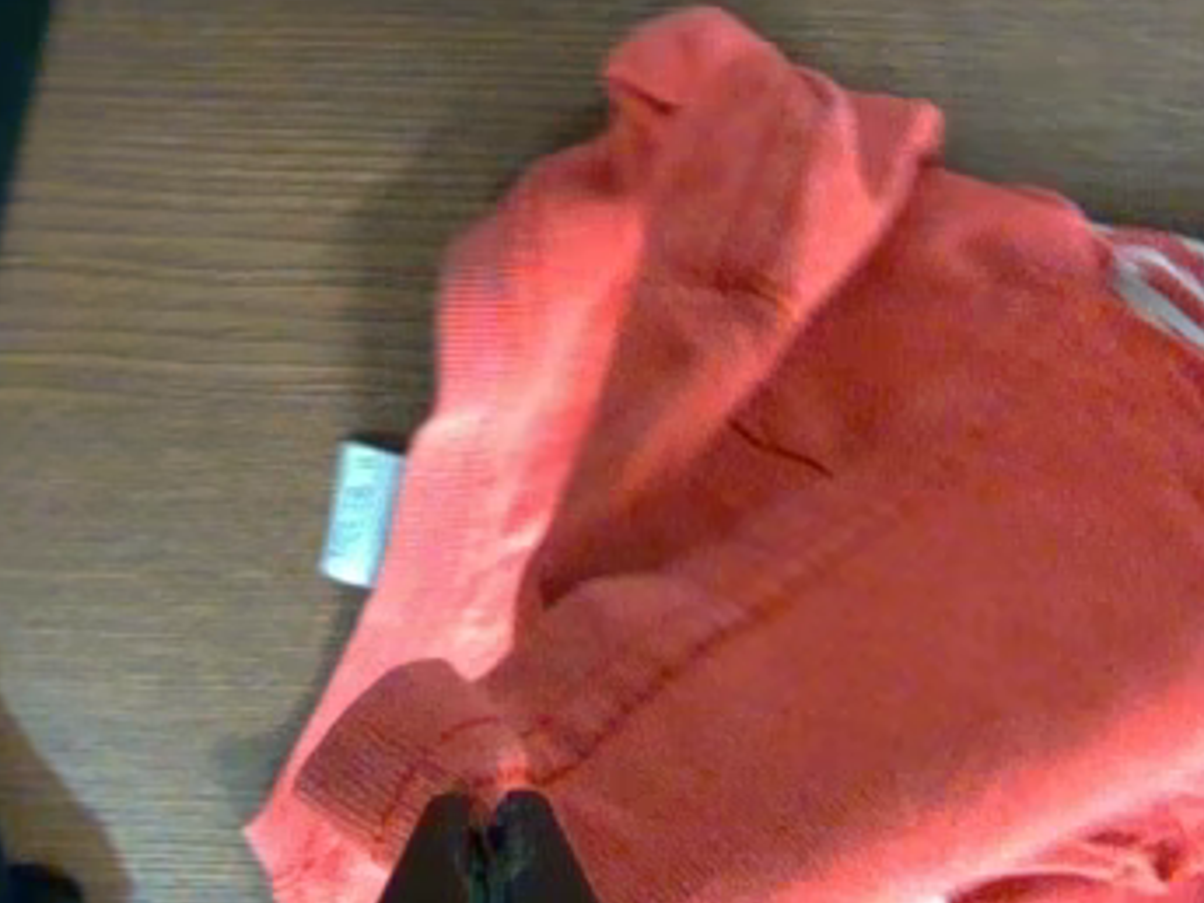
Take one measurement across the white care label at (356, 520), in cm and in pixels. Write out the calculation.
Actual size ≈ 3.4 cm
Endpoints: (342, 579), (374, 450)
Apparent size = sqrt((374 - 342)^2 + (579 - 450)^2) = 133 px
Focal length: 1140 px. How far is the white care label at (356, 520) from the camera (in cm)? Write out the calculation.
Distance = focal length * actual size / apparent size = 1140 * 3.4 / 133 = 29.1 cm
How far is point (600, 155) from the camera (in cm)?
26.2
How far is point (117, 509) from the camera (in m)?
0.28
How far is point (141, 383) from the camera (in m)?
0.28
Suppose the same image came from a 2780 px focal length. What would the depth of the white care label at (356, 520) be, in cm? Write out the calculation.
Distance = focal length * actual size / apparent size = 2780 * 3.4 / 133 = 71.1 cm
